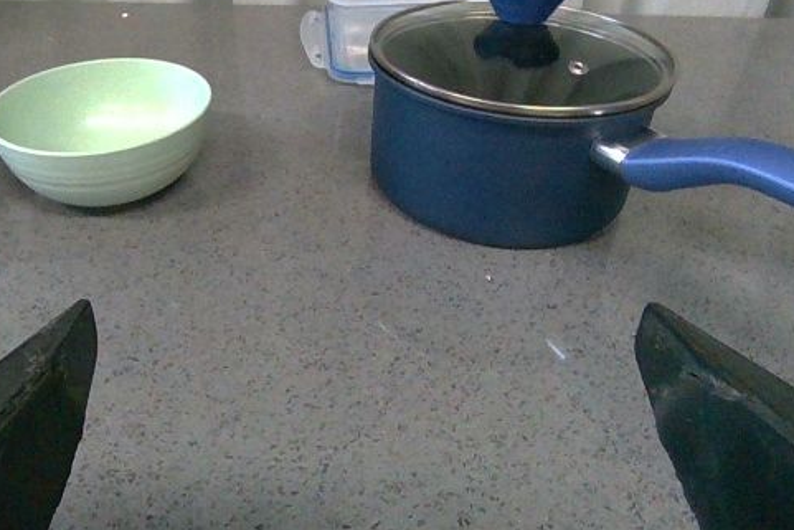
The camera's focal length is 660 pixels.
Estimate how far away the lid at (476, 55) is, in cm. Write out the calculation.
Actual span ≈ 16.3 cm
Endpoints: (370, 47), (672, 72)
Span in pixels = √((672 - 370)² + (72 - 47)²) = 303 px
Distance = focal length × actual span / span in pixels = 660 × 16.3 / 303 = 35.5 cm
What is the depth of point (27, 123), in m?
0.42
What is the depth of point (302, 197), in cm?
40.9
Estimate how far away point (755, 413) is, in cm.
7.7
